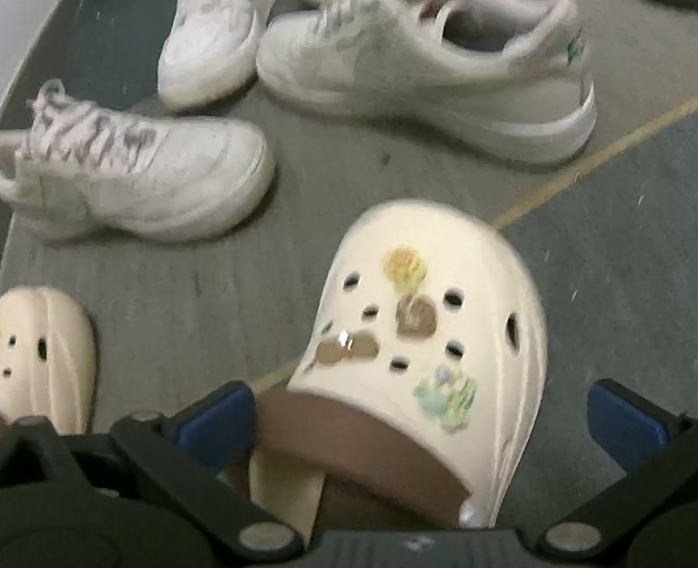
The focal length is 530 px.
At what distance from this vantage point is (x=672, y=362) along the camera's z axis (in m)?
0.244

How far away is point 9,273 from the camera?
481mm

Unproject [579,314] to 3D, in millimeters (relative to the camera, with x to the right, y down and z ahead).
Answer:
(128, 18, 275)

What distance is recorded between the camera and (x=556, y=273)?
29.1 cm

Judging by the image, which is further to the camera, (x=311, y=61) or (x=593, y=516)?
(x=311, y=61)

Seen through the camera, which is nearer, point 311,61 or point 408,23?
point 408,23

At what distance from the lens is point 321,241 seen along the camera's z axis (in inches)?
14.05

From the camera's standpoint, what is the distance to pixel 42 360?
0.315m

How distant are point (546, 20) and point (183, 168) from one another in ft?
0.836

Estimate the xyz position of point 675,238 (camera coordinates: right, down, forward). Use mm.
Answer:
(196, -27, 274)

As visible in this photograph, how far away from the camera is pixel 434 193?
345 mm

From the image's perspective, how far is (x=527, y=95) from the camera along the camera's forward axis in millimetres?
264

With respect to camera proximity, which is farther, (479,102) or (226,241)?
(226,241)

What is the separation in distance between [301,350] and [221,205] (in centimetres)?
11.4

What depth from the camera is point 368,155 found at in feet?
1.247

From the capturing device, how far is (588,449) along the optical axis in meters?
0.241

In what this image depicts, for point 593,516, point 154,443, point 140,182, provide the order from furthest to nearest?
point 140,182 → point 154,443 → point 593,516

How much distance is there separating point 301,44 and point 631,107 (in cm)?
24.8

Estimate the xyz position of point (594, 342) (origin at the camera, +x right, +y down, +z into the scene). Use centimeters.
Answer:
(13.3, 3.3, 26.5)

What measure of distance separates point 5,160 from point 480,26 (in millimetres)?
395

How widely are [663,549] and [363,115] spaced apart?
0.358 m

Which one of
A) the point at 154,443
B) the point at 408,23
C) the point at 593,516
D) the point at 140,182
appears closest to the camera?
the point at 593,516

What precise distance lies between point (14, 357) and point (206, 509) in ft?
1.058
